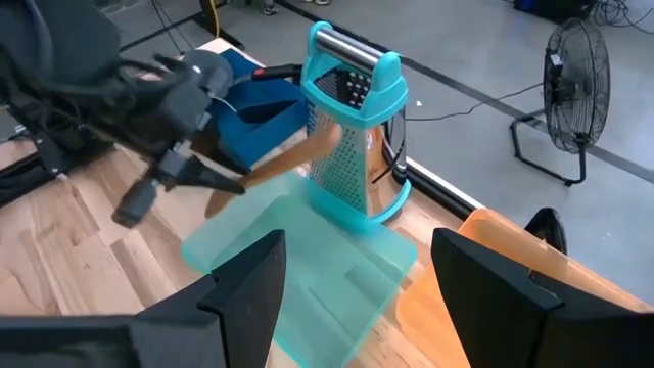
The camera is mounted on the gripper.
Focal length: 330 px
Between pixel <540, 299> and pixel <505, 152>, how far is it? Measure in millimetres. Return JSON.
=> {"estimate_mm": 1832}
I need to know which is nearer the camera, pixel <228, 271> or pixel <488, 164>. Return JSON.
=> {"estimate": "pixel <228, 271>"}
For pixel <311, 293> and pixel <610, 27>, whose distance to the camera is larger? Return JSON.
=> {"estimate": "pixel <610, 27>"}
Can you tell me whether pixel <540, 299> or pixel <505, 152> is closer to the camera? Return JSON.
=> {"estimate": "pixel <540, 299>"}
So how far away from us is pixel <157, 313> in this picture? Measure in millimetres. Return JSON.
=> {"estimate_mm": 56}
